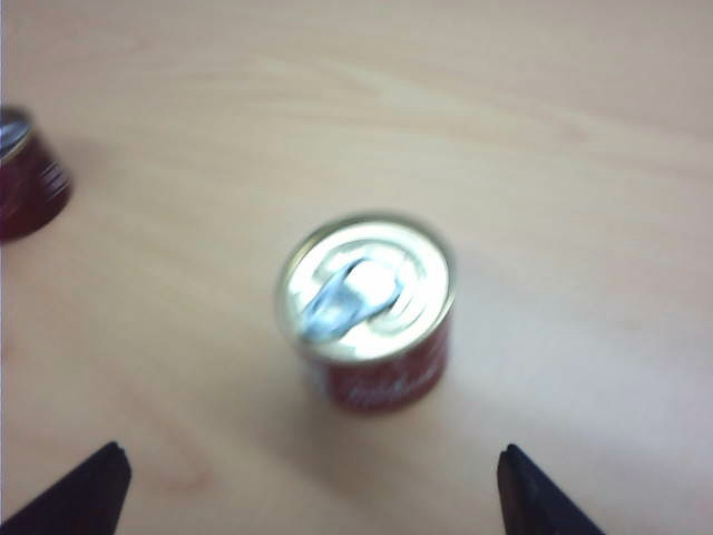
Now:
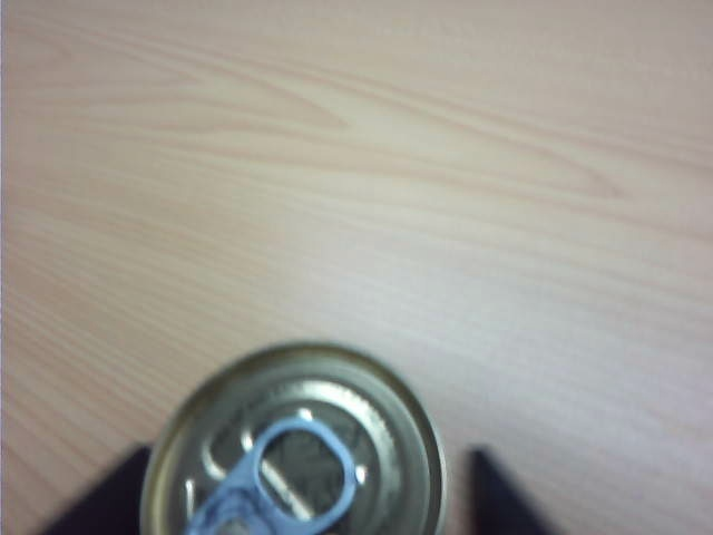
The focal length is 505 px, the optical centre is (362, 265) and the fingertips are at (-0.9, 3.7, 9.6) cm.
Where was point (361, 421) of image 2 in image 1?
[404, 257]
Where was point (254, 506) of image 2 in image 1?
[341, 297]
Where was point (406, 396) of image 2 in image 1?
[431, 245]
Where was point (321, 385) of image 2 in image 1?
[379, 239]
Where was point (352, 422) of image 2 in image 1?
[398, 258]
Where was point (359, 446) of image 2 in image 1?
[402, 269]
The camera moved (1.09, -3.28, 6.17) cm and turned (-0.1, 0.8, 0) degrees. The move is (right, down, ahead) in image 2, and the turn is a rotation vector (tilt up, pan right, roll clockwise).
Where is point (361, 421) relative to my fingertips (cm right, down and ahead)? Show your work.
Same point in image 1: (404, 257)
Lens distortion: small
With the camera's turn undone = (404, 257) rotated by (0.1, -0.8, 0) degrees = (397, 256)
Shift in y = 256 − 421 = -165 px
Pixels from centre = 256 − 265 = -9 px
Depth = (focal length × move down − pixels from centre × move ahead) / shift = (505 × (-3.28) − (-9) × 6.17) / (-165) = (-1656.4 − (-55.53)) / (-165) = -1600.87 / (-165) = 9.7 cm
Right of the camera = (x − centre x) × depth / focal length = (361 − 362) × 9.7 / 505 = 0.0 cm
Down from the camera = (y − centre y) × depth / focal length = (421 − 265) × 9.7 / 505 = 3.0 cm
Offset = (right, down, depth) − fingertips = (0.0, 3.0, 9.7) − (-0.9, 3.7, 9.6) = (0.9, -0.7, 0.1) cm
Would closing now pinch that exact spot? maybe
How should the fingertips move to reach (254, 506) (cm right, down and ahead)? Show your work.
Same point in image 1: (341, 297)
Lens distortion: small
With the camera's turn undone = (341, 297) rotated by (0.1, -0.8, 0) degrees = (334, 296)
Shift in y = 296 − 506 = -210 px
Pixels from centre = 296 − 265 = 31 px
Depth = (focal length × move down − pixels from centre × move ahead) / shift = (505 × (-3.28) − 31 × 6.17) / (-210) = (-1656.4 − 191.27) / (-210) = -1847.67 / (-210) = 8.8 cm
Right of the camera = (x − centre x) × depth / focal length = (254 − 362) × 8.8 / 505 = -1.9 cm
Down from the camera = (y − centre y) × depth / focal length = (506 − 265) × 8.8 / 505 = 4.2 cm
Offset = (right, down, depth) − fingertips = (-1.9, 4.2, 8.8) − (-0.9, 3.7, 9.6) = (-1.0, 0.5, -0.8) cm
Would closing now pinch that exact spot? yes
